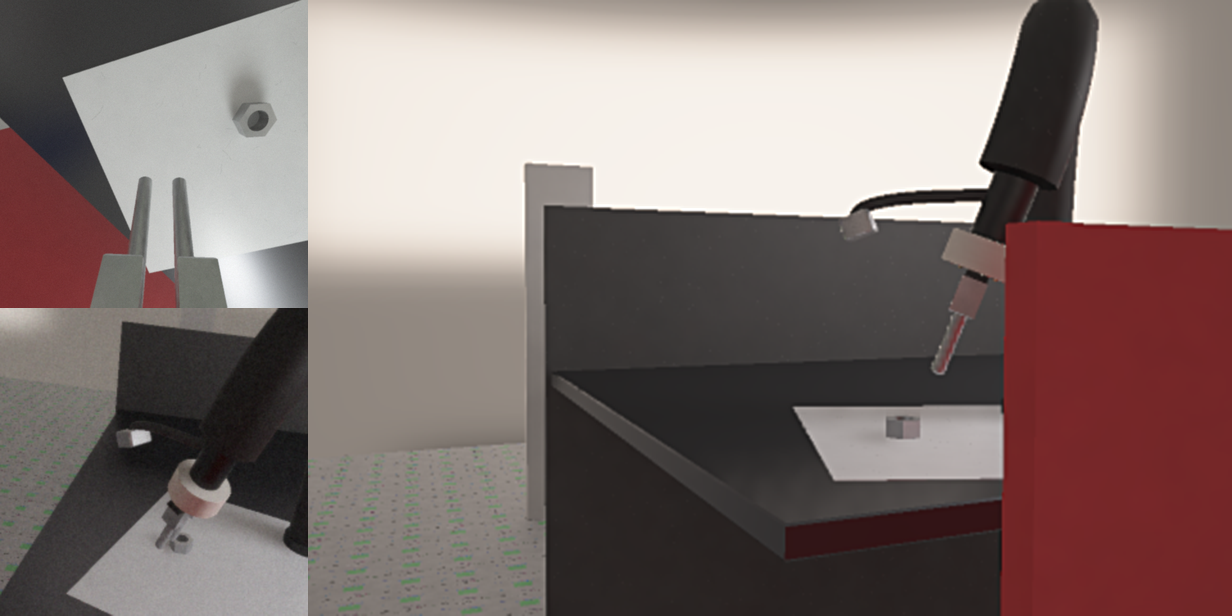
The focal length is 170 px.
the nut @ (262, 120) depth (from camera): 20.6 cm
Euclidean the nut @ (262, 120)–point (33, 42): 27.9 cm
deeper of point (245, 172) and point (33, 42): point (245, 172)
point (52, 96) ↔ point (299, 169) distance: 34.5 cm
point (52, 96) vs point (209, 9) farther: point (52, 96)
point (132, 164) depth estimate: 24.2 cm
